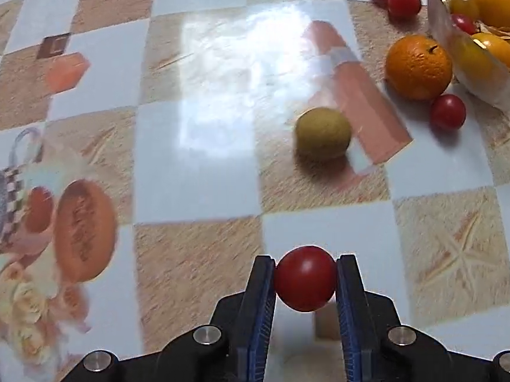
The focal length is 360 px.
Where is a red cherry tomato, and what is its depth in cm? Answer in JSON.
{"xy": [303, 279], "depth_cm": 11.1}
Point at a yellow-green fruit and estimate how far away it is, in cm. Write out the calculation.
Pixel: (323, 130)
Opposite edges: (295, 134), (351, 134)
Span in pixels = 351 − 295 = 56 px
Actual span ≈ 2.5 cm
Distance from the camera = focal length × actual span ÷ span in pixels = 360 × 2.5 ÷ 56 = 16.1 cm
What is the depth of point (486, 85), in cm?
17.1
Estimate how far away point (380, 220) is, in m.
0.173
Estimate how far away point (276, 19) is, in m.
0.207
